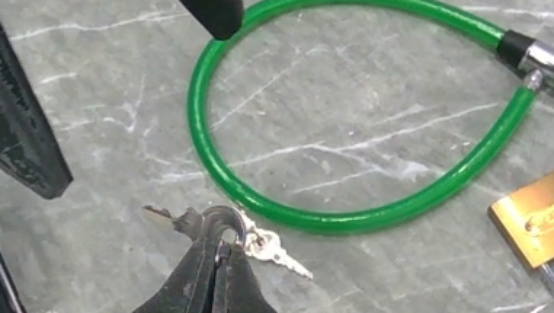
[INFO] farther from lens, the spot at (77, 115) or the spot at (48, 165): spot at (77, 115)
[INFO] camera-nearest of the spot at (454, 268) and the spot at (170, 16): spot at (454, 268)
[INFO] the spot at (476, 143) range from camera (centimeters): 42.3
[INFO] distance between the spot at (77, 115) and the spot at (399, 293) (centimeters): 25.4
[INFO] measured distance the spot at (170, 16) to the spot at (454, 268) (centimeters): 27.1
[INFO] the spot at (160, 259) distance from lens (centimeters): 40.5
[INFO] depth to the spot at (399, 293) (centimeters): 38.8
